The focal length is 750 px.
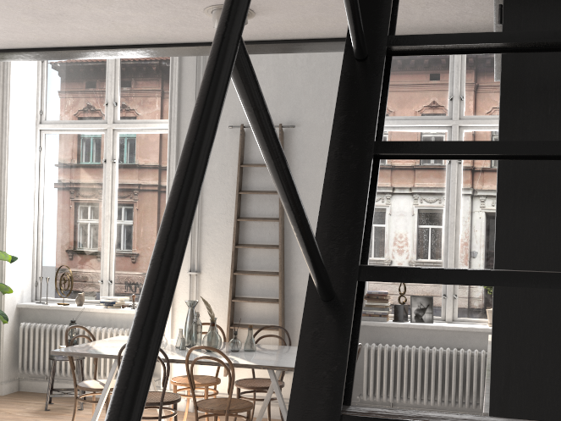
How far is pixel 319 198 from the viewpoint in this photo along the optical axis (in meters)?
7.06

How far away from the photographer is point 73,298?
8.29 m

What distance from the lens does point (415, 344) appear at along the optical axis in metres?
7.00

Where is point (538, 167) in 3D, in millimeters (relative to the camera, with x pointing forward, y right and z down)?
(1588, 553, -93)

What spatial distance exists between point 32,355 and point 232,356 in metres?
3.11

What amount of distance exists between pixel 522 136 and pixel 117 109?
7.08 metres

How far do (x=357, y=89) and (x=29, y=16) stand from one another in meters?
1.91

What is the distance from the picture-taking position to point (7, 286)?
25.3 ft

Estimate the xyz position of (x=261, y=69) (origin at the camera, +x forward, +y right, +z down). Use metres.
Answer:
(7.29, -0.17, -1.34)

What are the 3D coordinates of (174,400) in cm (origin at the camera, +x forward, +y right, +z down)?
(568, -80, 144)

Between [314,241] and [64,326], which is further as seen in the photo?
[64,326]

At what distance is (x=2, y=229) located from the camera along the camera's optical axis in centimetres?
799

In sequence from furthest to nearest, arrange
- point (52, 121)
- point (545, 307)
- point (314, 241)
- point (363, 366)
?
point (52, 121)
point (363, 366)
point (545, 307)
point (314, 241)

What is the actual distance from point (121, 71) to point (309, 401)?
7607 mm

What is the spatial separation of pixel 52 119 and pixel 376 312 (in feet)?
13.7

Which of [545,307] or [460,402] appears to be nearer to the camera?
[545,307]

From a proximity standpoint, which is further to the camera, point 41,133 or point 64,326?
point 41,133

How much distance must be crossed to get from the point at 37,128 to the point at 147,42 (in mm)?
5710

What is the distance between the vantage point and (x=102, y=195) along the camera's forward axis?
8241 millimetres

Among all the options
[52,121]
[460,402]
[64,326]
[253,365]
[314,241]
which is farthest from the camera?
[52,121]

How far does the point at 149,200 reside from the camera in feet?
26.6

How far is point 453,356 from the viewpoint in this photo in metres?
6.73

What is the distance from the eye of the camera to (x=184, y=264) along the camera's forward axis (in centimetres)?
741
